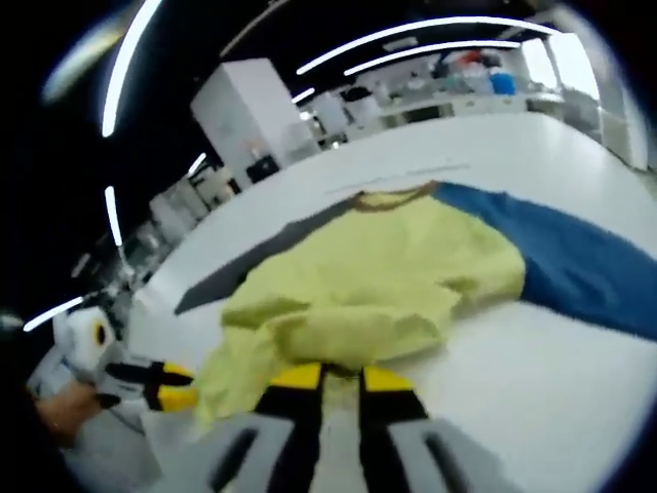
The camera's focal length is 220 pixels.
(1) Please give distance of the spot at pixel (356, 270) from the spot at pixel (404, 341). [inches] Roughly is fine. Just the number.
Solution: 4
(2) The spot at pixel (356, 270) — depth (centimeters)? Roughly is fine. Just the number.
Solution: 21
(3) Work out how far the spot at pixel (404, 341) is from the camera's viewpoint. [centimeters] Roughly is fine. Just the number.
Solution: 12
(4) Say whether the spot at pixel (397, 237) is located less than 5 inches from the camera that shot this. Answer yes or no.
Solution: No.
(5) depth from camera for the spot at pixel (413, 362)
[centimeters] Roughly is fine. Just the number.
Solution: 12
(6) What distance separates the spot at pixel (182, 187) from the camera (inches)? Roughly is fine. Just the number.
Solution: 178
